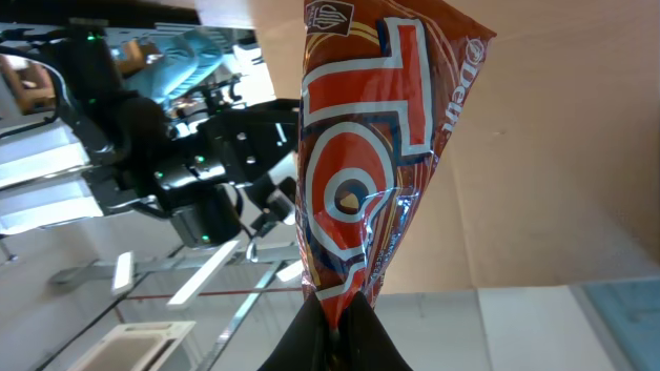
**Question:** Are the camera and point (x=495, y=117) separated by more than 39 centimeters?
**Answer:** yes

**Question:** Distance from point (x=432, y=280) to point (x=20, y=248)?
**Answer:** approximately 469.3 centimeters

**Question:** Depth of point (x=232, y=330) from the viewer?
**Answer:** approximately 360.6 centimeters

**Question:** Which lies at a shorter distance from the camera: point (x=144, y=123) or point (x=12, y=344)?
**Answer:** point (x=144, y=123)

**Question:** Camera distance of point (x=20, y=248)?
**Answer:** approximately 376.5 centimeters

**Question:** Compare the depth of point (x=112, y=135) and point (x=432, y=280). Which is farther?
**Answer:** point (x=432, y=280)

